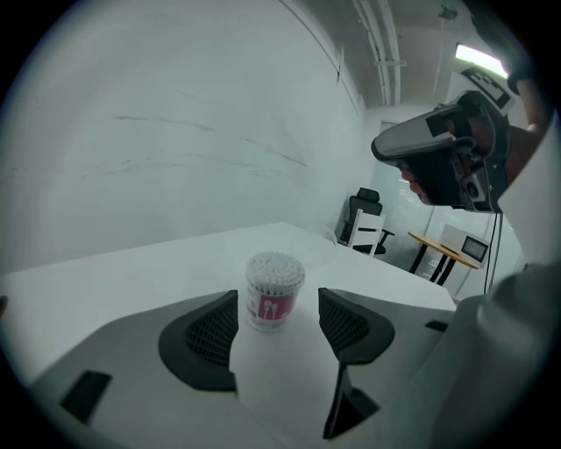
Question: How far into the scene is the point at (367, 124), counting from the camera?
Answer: 158 centimeters.

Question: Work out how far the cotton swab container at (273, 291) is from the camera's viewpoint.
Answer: 10 centimeters.

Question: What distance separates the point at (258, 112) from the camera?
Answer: 47 centimeters.

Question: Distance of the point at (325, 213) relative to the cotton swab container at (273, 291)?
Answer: 137 centimeters.

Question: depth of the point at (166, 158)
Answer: 31 centimeters.

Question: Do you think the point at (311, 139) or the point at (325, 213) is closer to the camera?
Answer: The point at (311, 139).

